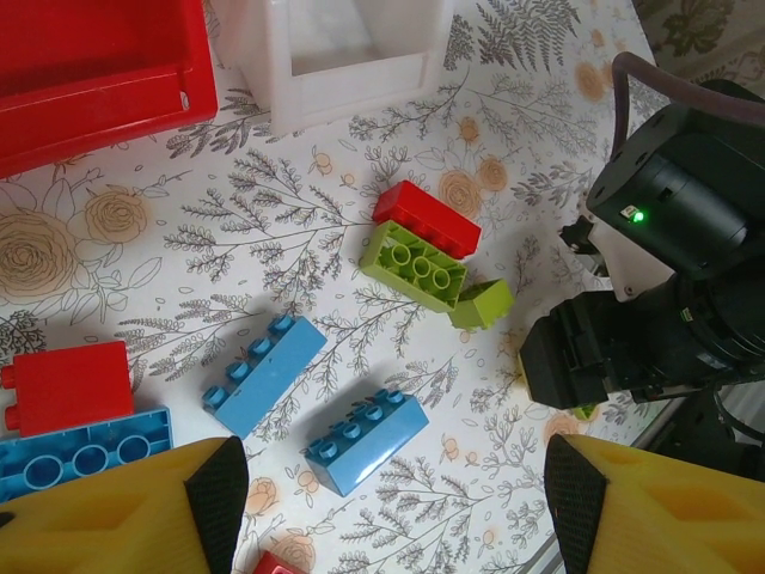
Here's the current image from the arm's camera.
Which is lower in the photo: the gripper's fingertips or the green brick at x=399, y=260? The gripper's fingertips.
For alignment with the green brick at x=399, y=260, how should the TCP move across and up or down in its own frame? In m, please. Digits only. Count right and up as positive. [0.006, -0.039]
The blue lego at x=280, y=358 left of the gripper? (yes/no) Yes.
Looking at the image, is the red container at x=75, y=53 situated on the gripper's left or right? left
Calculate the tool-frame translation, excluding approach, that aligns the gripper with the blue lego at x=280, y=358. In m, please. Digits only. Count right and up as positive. [-0.054, -0.059]
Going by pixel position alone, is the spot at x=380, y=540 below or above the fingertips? Below.
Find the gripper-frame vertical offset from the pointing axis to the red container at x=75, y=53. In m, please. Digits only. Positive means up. 0.077
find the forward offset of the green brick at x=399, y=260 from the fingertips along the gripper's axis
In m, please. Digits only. 0.199
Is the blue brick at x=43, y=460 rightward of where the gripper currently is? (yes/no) No.
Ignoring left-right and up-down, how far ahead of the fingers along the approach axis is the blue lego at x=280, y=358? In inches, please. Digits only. 4.8
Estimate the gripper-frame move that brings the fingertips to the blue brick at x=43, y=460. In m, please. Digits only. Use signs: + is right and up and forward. [-0.142, -0.073, 0.068]
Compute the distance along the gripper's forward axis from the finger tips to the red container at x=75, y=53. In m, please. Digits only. 0.185
